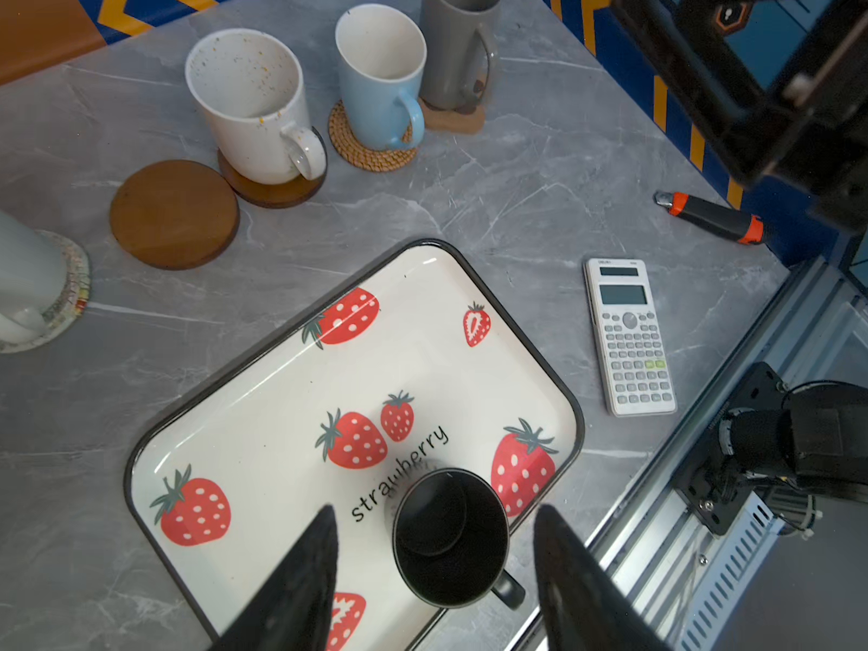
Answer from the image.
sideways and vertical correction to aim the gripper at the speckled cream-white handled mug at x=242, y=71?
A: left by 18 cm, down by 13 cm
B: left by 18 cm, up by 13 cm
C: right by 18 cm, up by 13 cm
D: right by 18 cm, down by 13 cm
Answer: B: left by 18 cm, up by 13 cm
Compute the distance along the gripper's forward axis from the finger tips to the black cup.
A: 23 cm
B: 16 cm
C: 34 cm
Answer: B: 16 cm
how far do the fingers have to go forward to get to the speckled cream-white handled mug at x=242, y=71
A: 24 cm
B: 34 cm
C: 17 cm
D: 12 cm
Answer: B: 34 cm
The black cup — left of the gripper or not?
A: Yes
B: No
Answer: B: No
